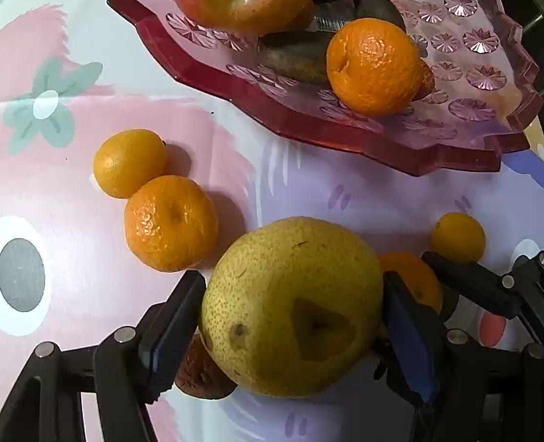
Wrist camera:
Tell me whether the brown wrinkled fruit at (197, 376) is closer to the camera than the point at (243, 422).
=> Yes.
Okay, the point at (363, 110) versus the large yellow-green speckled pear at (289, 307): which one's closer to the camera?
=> The large yellow-green speckled pear at (289, 307).
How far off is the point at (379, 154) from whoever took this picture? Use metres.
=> 0.089 metres.
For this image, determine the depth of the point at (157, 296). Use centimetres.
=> 13.5 centimetres.
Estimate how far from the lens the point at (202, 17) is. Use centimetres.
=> 10.5 centimetres.
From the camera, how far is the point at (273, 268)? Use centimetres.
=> 8.9 centimetres.
